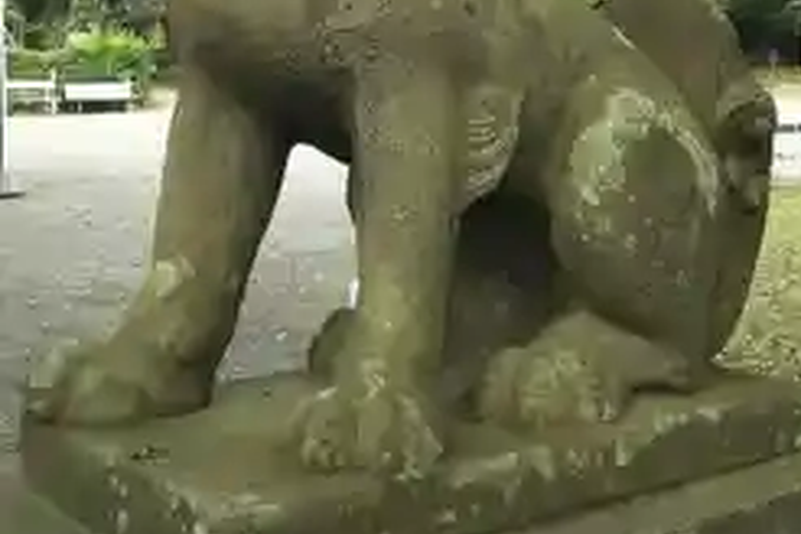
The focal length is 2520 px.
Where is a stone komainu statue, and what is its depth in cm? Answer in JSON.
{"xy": [415, 83], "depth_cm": 242.2}
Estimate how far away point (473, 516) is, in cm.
231.7
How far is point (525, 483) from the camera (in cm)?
235.8
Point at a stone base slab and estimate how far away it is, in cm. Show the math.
Position in the image: (363, 522)
Edge pixels: (37, 490), (799, 437)
Size in the image = sqrt((799 - 37)**2 + (490 - 437)**2) = 764 px
Physical size ~ 70.5 cm
Distance from the camera = focal length * physical size / size in the image = 2520 * 70.5 / 764 = 232.5 cm
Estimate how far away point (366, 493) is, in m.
2.25
